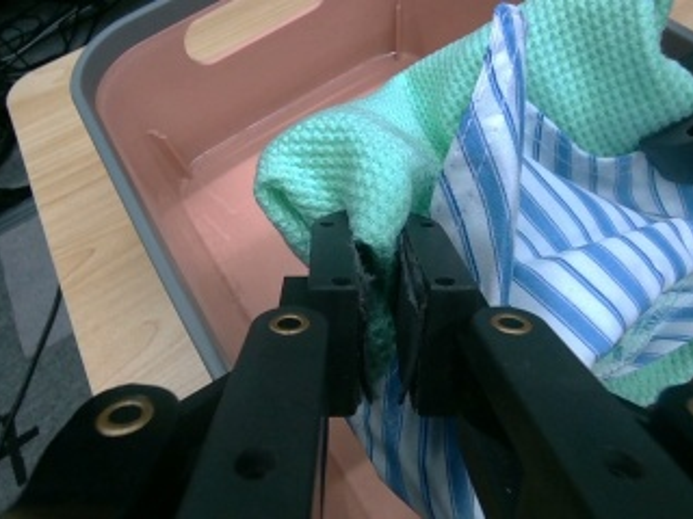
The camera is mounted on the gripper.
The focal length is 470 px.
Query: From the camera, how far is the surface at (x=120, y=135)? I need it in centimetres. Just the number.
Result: 20.7
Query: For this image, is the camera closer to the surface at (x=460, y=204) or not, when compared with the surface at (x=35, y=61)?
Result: yes
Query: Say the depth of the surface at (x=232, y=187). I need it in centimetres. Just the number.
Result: 26.2
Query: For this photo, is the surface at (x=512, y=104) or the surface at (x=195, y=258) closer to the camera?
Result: surface at (x=512, y=104)
